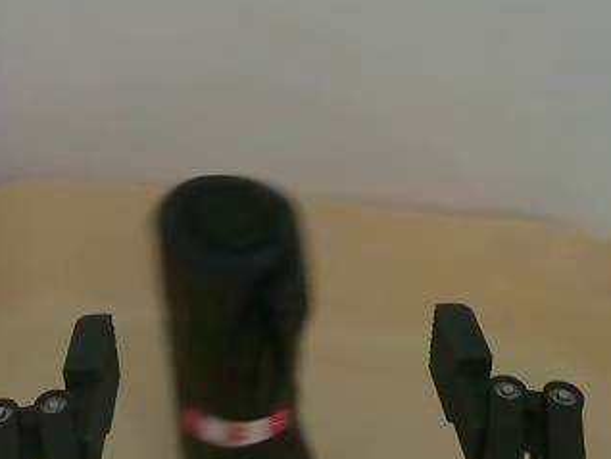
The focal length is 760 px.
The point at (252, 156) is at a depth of 0.374 m.
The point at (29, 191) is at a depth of 0.363 m.
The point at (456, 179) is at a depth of 0.374 m.
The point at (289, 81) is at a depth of 0.348 m.
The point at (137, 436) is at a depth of 0.345 m.
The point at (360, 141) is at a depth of 0.364 m.
